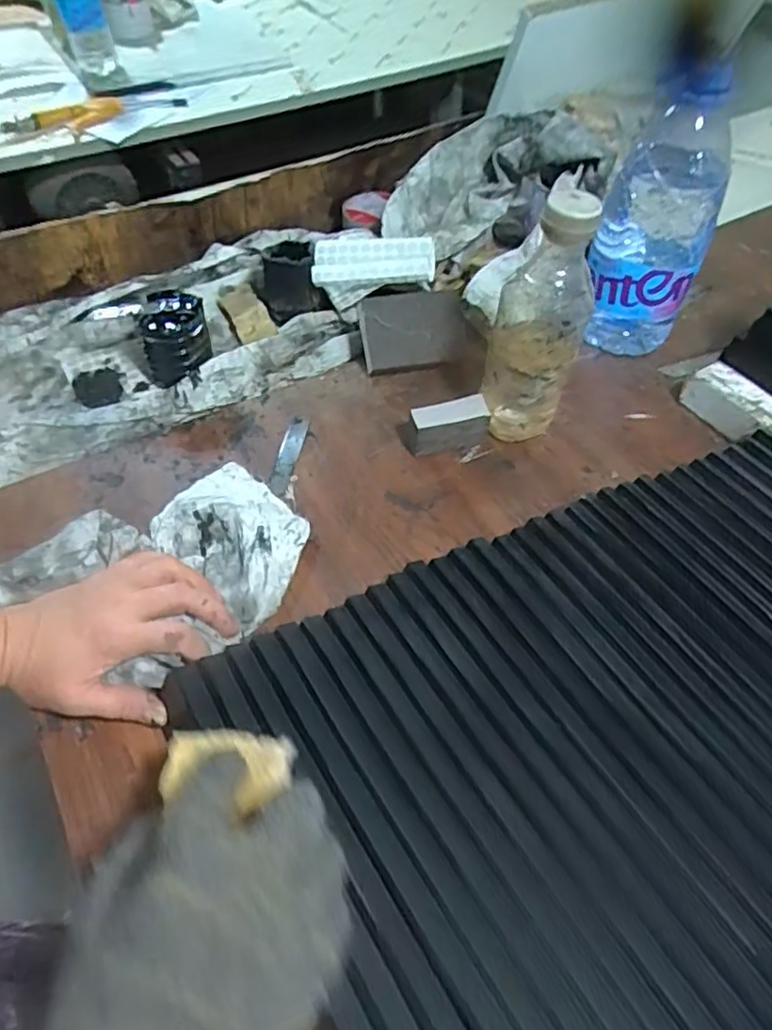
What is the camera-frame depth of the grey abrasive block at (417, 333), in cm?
63.7
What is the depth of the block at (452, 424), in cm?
57.8
